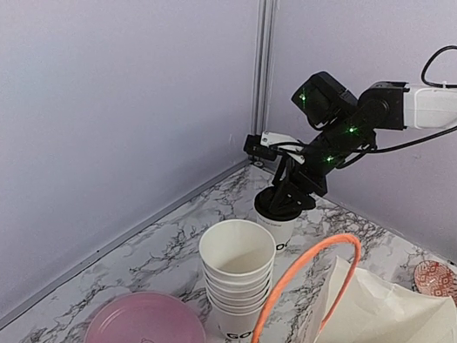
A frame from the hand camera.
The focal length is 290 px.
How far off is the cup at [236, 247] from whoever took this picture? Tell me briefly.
38.2 cm, roughly.
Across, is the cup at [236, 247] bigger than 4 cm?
yes
